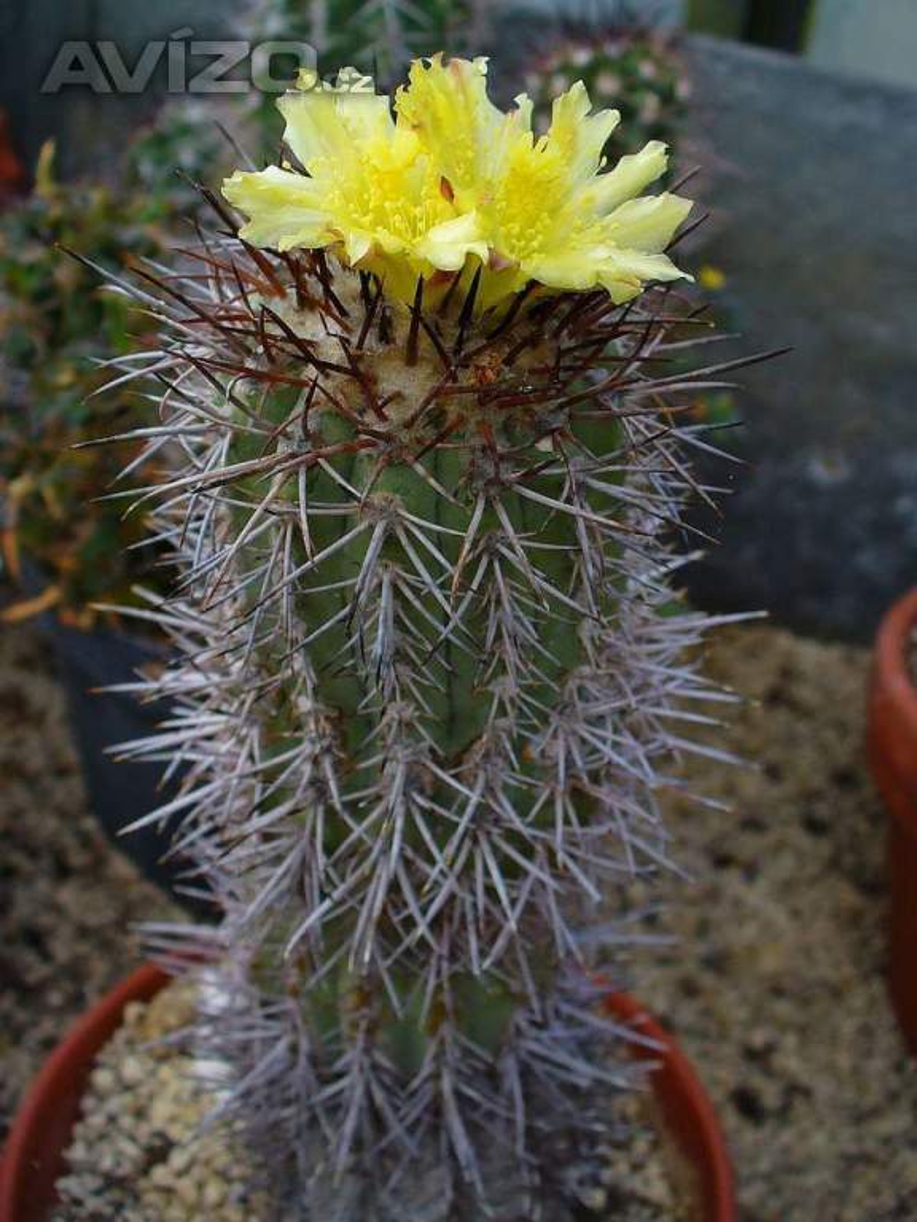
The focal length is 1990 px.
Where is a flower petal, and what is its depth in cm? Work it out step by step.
Position in the image: (279, 209)
Endpoints: (226, 179), (333, 239)
Span in pixels = √((333 − 226)² + (239 − 179)²) = 123 px
Actual span ≈ 1.3 cm
Distance from the camera = focal length × actual span / span in pixels = 1990 × 1.3 / 123 = 21.0 cm
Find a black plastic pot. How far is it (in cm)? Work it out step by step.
Position in the image: (117, 729)
Endpoints: (56, 618), (196, 914)
Span in pixels = √((196 − 56)² + (914 − 618)²) = 327 px
Actual span ≈ 6.6 cm
Distance from the camera = focal length × actual span / span in pixels = 1990 × 6.6 / 327 = 40.2 cm
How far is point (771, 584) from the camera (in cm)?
54.1
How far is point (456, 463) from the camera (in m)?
0.229
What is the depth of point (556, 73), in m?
0.443
